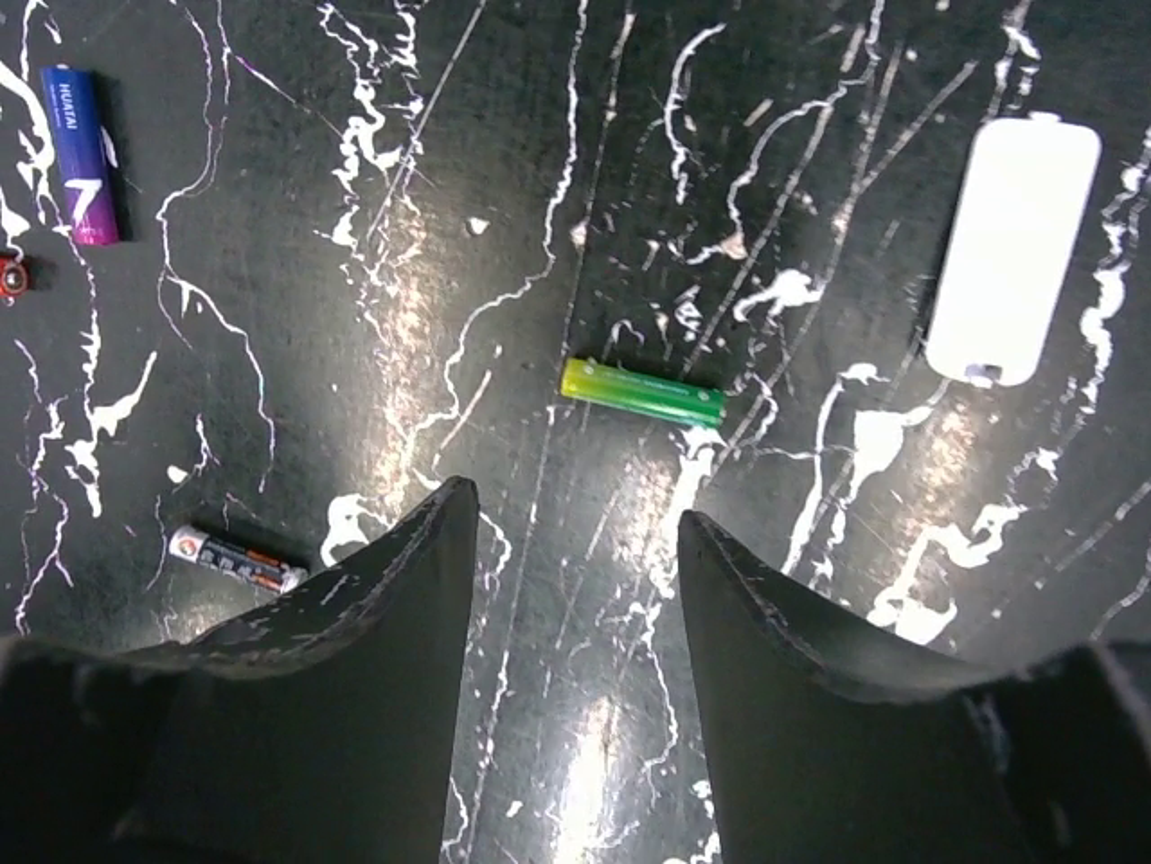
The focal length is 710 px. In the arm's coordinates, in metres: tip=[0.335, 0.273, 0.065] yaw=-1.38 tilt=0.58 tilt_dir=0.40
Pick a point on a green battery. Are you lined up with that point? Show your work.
Green battery: pixel (605, 386)
Where the gripper would land: (602, 449)
Gap right in the picture ≈ 0.001 m
Gap up in the picture ≈ 0.021 m
Picture right, in the arm's axes = (cos(yaw), sin(yaw)) = (cos(-1.38), sin(-1.38)) = (0.190, -0.982)
Picture up, in the arm's axes = (-sin(yaw), cos(yaw)) = (0.982, 0.190)
Move = gap right · picture right + gap up · picture up = 0.001 · (0.190, -0.982) + 0.021 · (0.982, 0.190) = (0.021, 0.003) m
New position = tip + move = (0.335, 0.273) + (0.021, 0.003) = (0.356, 0.276) m
Distance to move = √(0.021² + 0.003²) = 0.021 m
Lined up (within 0.02 m)? 0.021 ≥ 0.02, so no
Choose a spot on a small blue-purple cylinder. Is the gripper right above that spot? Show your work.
Small blue-purple cylinder: pixel (74, 117)
Where the gripper would land: (602, 449)
Gap right in the picture ≈ -0.133 m
Gap up in the picture ≈ 0.090 m
Picture right, in the arm's axes = (cos(yaw), sin(yaw)) = (cos(-1.38), sin(-1.38)) = (0.190, -0.982)
Picture up, in the arm's axes = (-sin(yaw), cos(yaw)) = (0.982, 0.190)
Move = gap right · picture right + gap up · picture up = -0.133 · (0.190, -0.982) + 0.090 · (0.982, 0.190) = (0.063, 0.148) m
New position = tip + move = (0.335, 0.273) + (0.063, 0.148) = (0.398, 0.421) m
Distance to move = √(0.063² + 0.148²) = 0.161 m
Lined up (within 0.02 m)? 0.161 ≥ 0.02, so no
